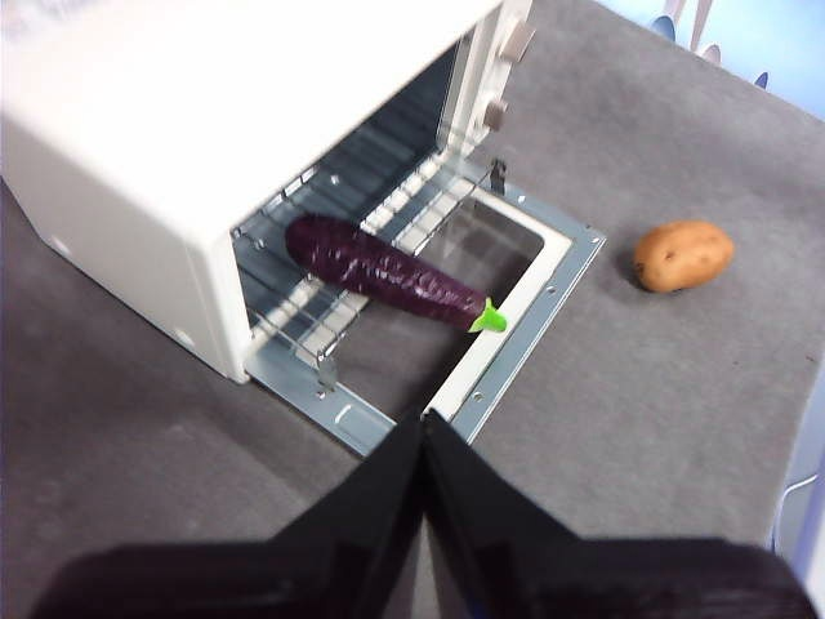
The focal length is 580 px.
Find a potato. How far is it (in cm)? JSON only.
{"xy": [681, 254], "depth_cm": 52.0}
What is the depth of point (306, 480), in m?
0.423
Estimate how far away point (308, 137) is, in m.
0.313
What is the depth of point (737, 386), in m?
0.519
